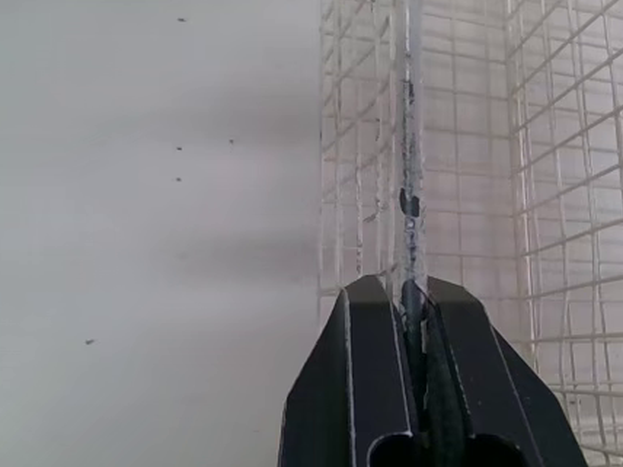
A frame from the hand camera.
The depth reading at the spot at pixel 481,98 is 8.1 inches.
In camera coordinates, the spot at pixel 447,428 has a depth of 2.5 inches.
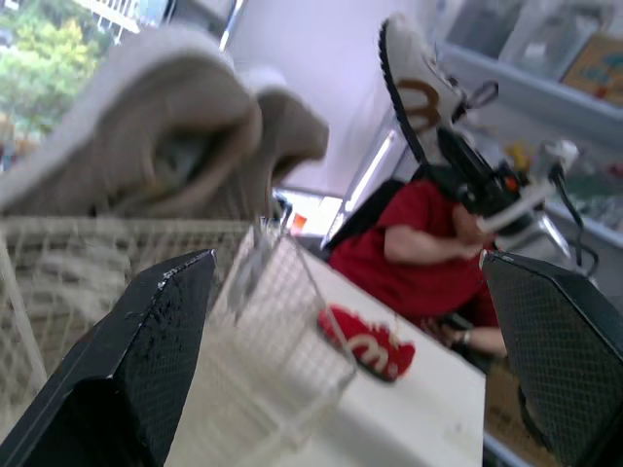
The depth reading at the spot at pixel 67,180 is 7.9 inches.
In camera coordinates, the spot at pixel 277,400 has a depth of 16.0 inches.
